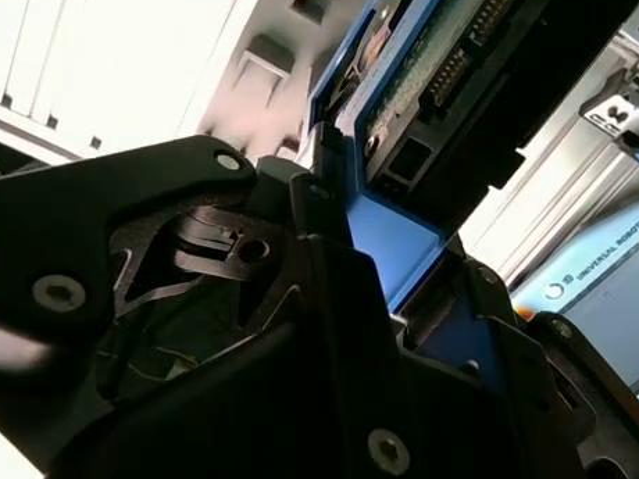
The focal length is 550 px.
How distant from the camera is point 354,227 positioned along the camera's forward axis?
133 millimetres

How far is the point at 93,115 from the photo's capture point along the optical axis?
47.9cm

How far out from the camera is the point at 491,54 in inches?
4.67

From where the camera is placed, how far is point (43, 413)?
0.221 feet

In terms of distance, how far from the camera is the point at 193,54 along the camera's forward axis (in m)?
0.447

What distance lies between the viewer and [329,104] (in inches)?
8.41

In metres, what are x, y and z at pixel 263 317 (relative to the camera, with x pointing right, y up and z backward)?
(-0.010, -0.014, -0.101)

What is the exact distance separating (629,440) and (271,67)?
0.360 metres

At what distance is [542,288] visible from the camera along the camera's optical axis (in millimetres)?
526

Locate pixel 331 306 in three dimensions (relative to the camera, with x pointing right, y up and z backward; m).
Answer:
(0.002, -0.010, -0.084)

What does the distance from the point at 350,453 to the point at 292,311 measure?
31 mm

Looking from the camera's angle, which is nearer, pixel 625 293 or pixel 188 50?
pixel 188 50

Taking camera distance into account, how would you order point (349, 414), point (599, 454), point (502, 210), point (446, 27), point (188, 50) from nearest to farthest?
point (349, 414) → point (599, 454) → point (446, 27) → point (188, 50) → point (502, 210)

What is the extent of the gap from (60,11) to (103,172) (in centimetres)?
41.8

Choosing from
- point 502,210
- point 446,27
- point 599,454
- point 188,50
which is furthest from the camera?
point 502,210

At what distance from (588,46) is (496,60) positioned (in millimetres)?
19

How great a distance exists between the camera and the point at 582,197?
0.509 m

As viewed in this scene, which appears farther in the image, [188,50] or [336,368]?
[188,50]

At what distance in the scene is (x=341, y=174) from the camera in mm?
140

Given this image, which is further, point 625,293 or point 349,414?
point 625,293

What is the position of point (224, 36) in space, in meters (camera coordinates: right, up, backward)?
(-0.076, 0.163, -0.439)

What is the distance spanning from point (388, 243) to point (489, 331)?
0.125 ft

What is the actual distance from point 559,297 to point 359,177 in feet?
1.503
